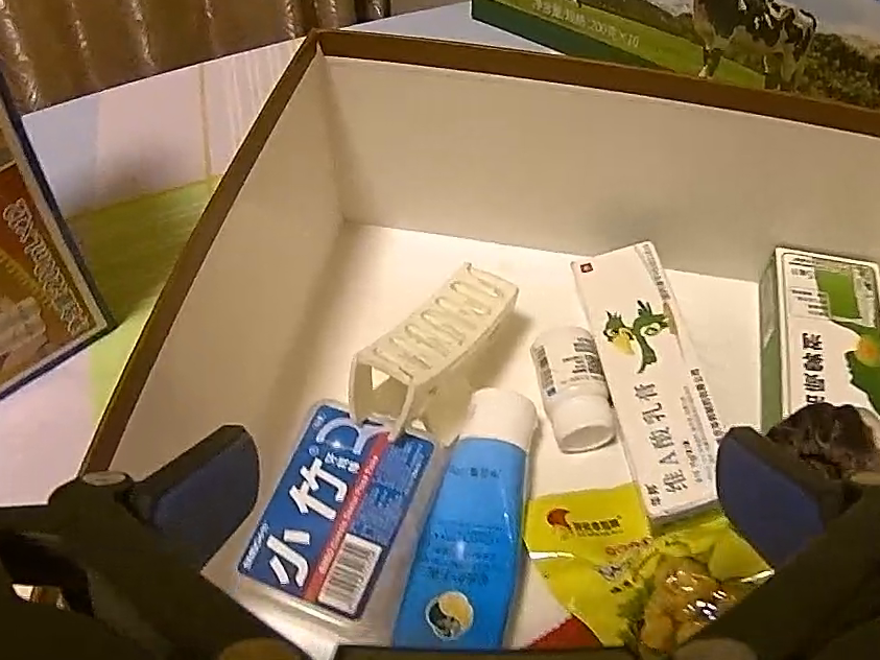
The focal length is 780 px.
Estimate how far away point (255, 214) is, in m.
0.281
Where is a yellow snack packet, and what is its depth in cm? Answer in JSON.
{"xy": [665, 572], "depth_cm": 25.7}
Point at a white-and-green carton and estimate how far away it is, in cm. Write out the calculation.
Position in the image: (649, 369)
Edge pixels: (611, 395), (692, 371)
Size in the image = sqrt((692 - 611)**2 + (395 - 371)**2) = 84 px
True size ~ 3.4 cm
Distance from the camera = focal length * true size / size in the image = 780 * 3.4 / 84 = 31.6 cm
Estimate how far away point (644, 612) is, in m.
0.252
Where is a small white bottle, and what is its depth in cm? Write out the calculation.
Position in the image: (573, 384)
Edge pixels: (559, 328), (588, 451)
Size in the image = sqrt((588 - 559)**2 + (451 - 328)**2) = 126 px
True size ~ 5.3 cm
Distance from the camera = focal length * true size / size in the image = 780 * 5.3 / 126 = 32.8 cm
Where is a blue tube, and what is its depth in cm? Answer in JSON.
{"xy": [472, 525], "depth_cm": 27.6}
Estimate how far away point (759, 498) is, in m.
0.116
